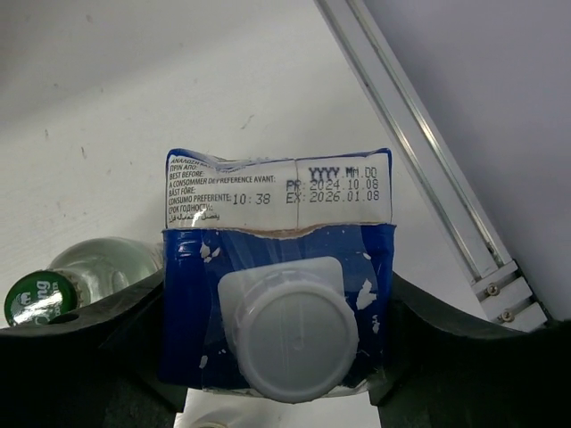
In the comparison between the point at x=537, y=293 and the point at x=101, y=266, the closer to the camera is the point at x=101, y=266.
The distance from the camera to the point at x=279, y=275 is 9 cm.
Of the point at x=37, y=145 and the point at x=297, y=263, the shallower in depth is the point at x=297, y=263.
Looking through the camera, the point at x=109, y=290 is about 18 cm away.
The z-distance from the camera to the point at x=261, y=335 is 8 cm.
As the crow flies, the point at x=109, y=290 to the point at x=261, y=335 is 14 cm.
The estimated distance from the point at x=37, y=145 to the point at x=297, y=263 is 33 cm.
